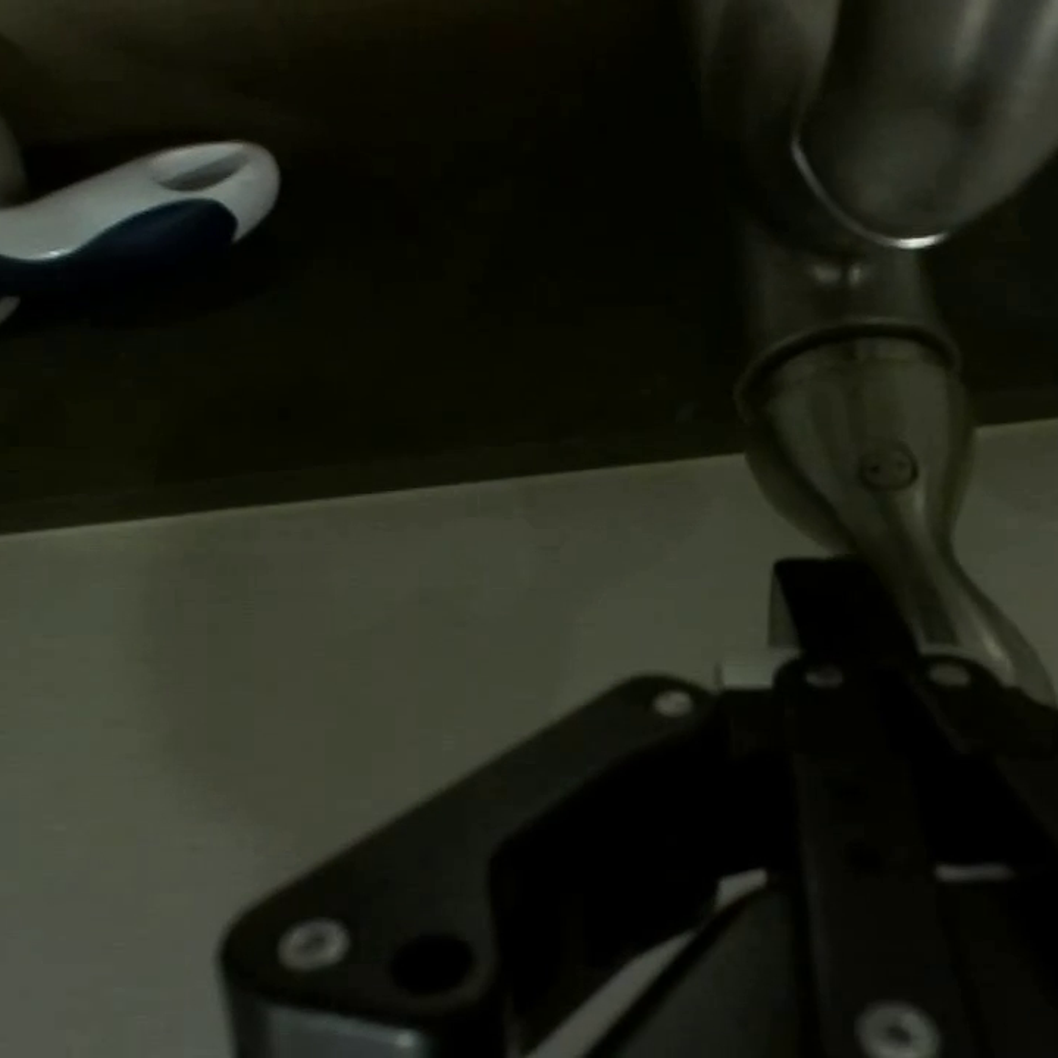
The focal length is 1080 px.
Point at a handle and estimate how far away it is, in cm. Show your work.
Pixel: (169, 207)
Endpoints: (62, 189), (78, 289)
Apparent size = sqrt((78 - 62)**2 + (289 - 189)**2) = 101 px
Real size ~ 2.9 cm
Depth = focal length * real size / apparent size = 1080 * 2.9 / 101 = 31.0 cm
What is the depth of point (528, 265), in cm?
36.8
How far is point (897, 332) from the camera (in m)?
0.226
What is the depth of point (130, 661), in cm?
34.8
